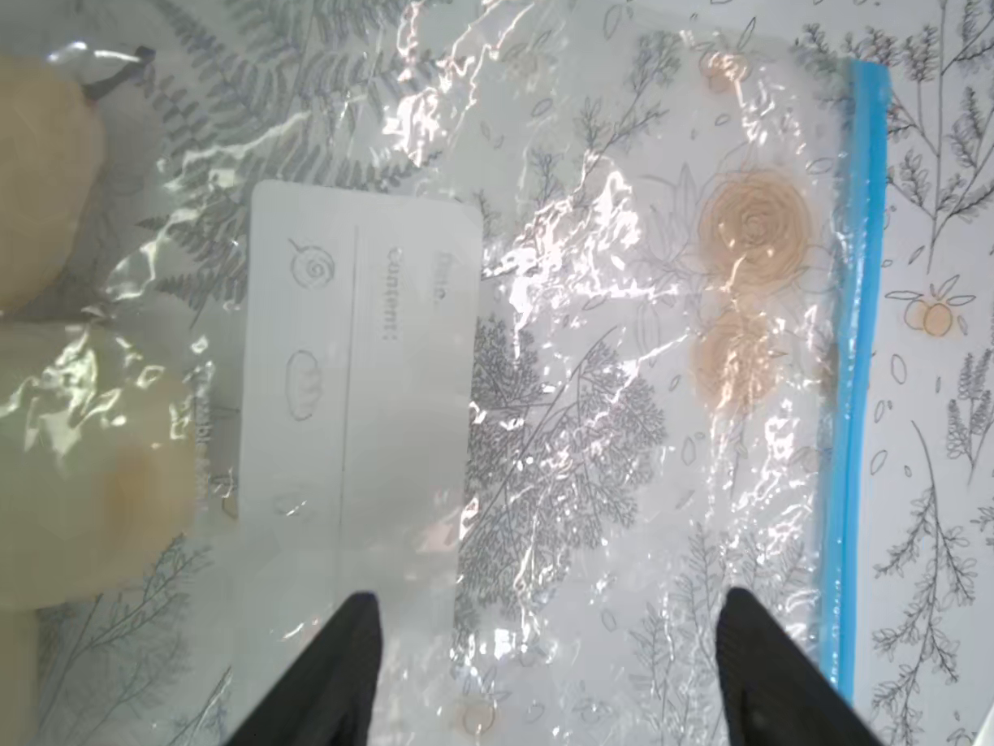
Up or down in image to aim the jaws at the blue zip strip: Up.
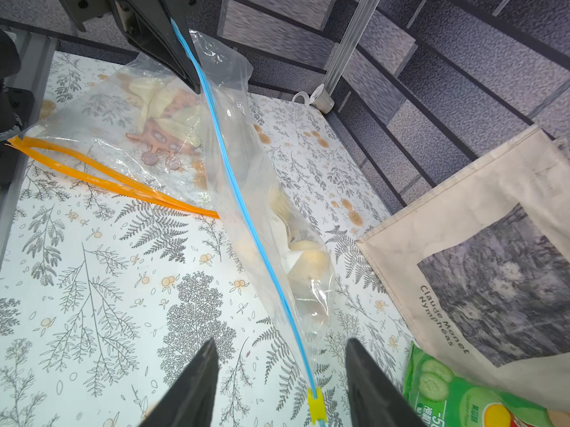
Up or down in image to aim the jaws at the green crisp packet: Down.
